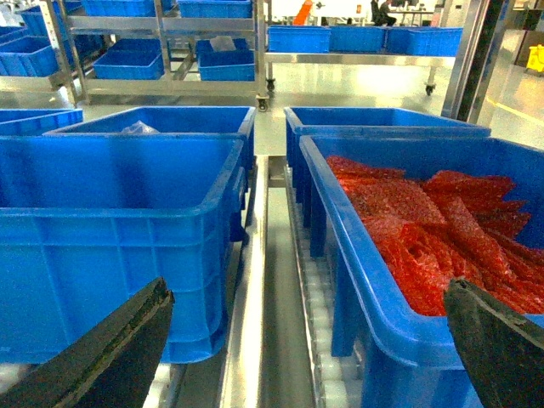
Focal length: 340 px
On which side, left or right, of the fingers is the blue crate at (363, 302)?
right
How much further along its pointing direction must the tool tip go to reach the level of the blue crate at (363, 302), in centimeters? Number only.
6.2
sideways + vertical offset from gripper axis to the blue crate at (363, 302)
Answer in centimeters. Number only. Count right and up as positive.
(3.7, -7.0)
